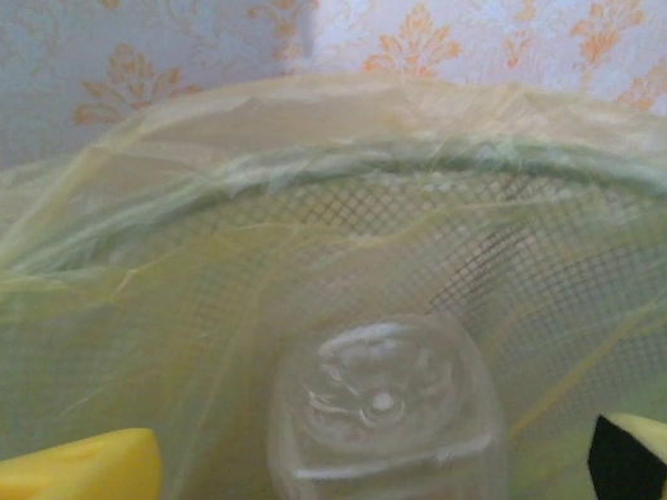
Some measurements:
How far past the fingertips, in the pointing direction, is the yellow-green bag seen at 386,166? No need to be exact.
About 2 in along the axis.
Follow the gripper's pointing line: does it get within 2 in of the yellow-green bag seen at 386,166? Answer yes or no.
Yes.
